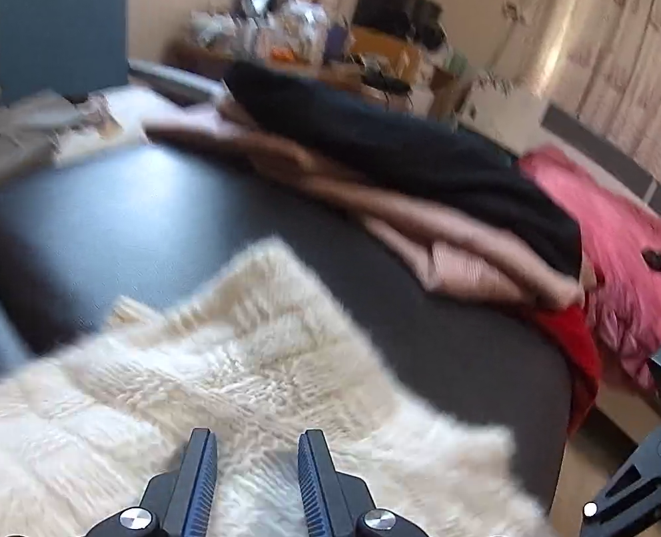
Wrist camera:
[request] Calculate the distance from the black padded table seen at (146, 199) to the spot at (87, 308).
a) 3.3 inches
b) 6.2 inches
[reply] b)
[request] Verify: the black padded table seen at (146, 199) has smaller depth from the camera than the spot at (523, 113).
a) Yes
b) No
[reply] a)
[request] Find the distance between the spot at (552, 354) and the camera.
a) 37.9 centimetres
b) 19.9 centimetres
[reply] a)
